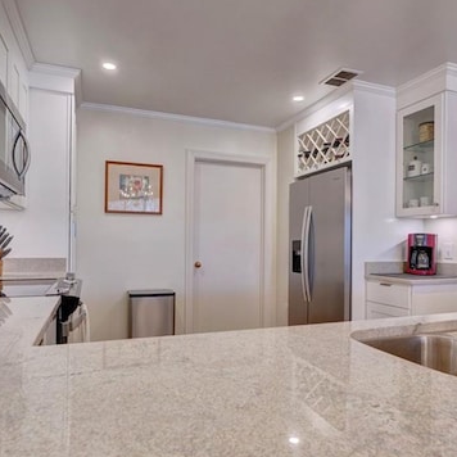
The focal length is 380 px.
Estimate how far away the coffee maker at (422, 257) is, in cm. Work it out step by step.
Endpoints: (421, 232), (421, 275)
Actual size ~ 33.9 cm
Size in the image = 275 - 232 = 43 px
Depth = focal length * actual size / size in the image = 380 * 33.9 / 43 = 299.6 cm
